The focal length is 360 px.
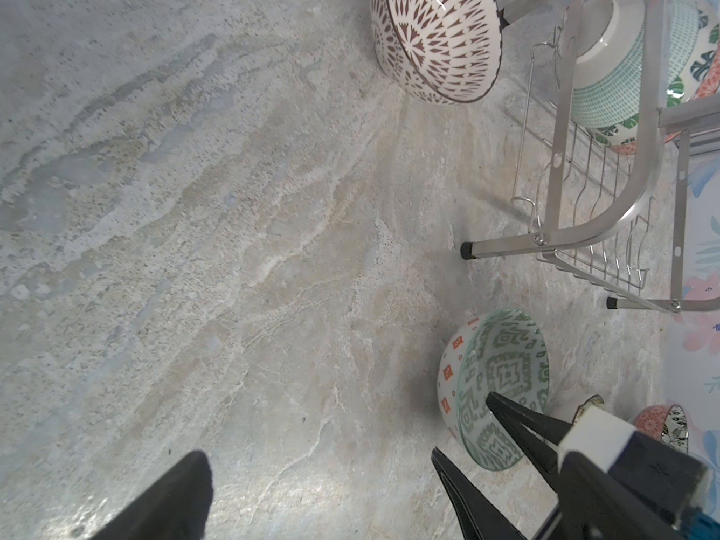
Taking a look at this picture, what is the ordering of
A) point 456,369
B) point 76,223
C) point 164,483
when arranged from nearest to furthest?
point 164,483, point 76,223, point 456,369

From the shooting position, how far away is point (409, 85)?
0.25 metres

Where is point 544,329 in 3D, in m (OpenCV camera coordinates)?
(0.215, 0.065, 0.406)

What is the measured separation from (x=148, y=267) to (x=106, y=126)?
0.227ft

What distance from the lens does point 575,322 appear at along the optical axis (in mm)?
443

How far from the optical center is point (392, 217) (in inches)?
11.41

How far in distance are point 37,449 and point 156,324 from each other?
6.9cm

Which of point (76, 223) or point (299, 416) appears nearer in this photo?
point (76, 223)

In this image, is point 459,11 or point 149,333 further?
point 459,11

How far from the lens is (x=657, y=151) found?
21.0cm

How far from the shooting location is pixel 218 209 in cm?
22.3

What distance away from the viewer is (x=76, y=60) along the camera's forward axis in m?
0.19

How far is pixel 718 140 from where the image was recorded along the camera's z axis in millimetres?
640

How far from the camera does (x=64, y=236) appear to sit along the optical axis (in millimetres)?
187

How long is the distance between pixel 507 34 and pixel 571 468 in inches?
16.16

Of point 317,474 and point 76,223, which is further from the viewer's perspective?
point 317,474

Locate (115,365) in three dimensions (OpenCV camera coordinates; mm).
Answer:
(-124, 45, 198)

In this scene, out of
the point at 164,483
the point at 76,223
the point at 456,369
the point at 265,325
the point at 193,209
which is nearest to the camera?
the point at 164,483

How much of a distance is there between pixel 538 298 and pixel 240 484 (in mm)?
337

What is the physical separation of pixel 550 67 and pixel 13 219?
496 millimetres

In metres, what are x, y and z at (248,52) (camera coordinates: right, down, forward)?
(-0.069, -0.127, 0.230)

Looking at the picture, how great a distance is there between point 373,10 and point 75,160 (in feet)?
0.63

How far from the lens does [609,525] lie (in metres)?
0.07
